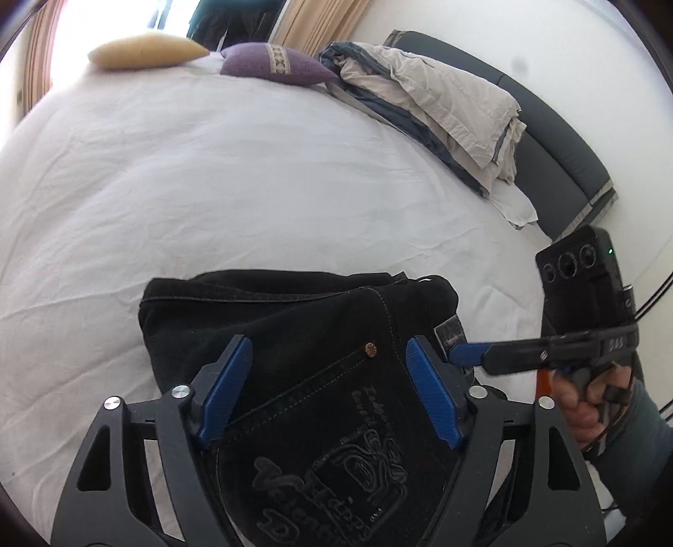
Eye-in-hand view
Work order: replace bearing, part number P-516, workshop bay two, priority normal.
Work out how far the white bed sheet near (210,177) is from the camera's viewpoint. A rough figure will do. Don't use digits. Two hundred eighty-eight millimetres.
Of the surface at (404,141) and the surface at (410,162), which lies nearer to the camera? The surface at (410,162).
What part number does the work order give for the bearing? The work order gives the part number P-516.
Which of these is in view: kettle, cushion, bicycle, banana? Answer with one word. Cushion
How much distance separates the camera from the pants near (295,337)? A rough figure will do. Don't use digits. One hundred seventy-one millimetres.
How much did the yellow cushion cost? The photo doesn't show what the yellow cushion cost, so I can't tell.
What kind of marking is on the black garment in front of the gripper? It has a faint grey design with lettering and drawn shapes on it.
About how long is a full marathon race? A full marathon is about 42.2 kilometres long.
